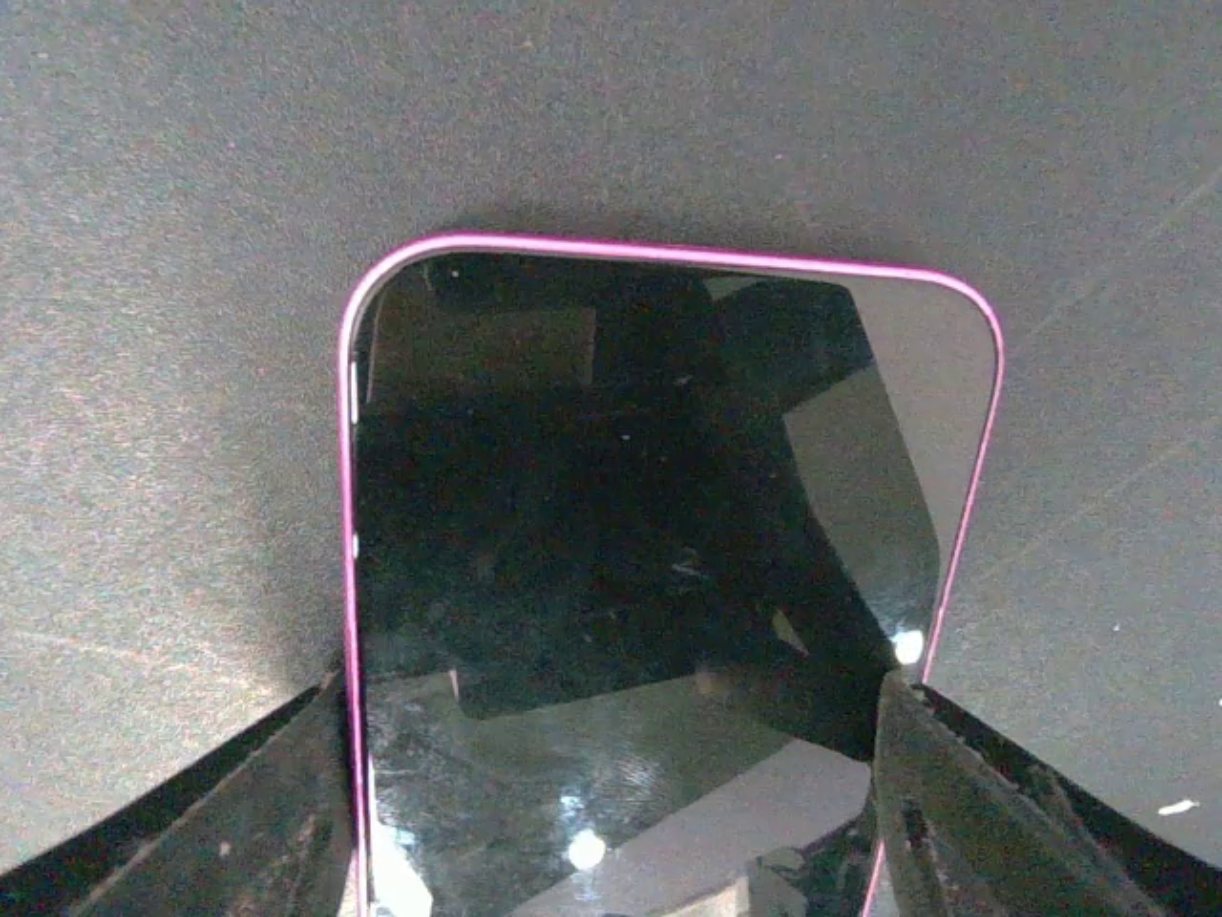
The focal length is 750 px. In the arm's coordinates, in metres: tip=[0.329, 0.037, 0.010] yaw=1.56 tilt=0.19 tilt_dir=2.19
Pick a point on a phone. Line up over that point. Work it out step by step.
Phone: pixel (659, 486)
Where the gripper would land: (618, 723)
Gap right in the picture ≈ 0.005 m
Gap up in the picture ≈ 0.033 m
Picture right, in the arm's axes = (cos(yaw), sin(yaw)) = (cos(1.56), sin(1.56)) = (0.011, 1.000)
Picture up, in the arm's axes = (-sin(yaw), cos(yaw)) = (-1.000, 0.011)
Move = gap right * picture right + gap up * picture up = 0.005 * (0.011, 1.000) + 0.033 * (-1.000, 0.011) = (-0.033, 0.005) m
Goal = tip + move = (0.329, 0.037) + (-0.033, 0.005) = (0.296, 0.042) m
Length of the move = sqrt((-0.033)^2 + 0.005^2) = 0.033 m
Lined up before the move (within 0.02 m)? 0.033 >= 0.02, so no
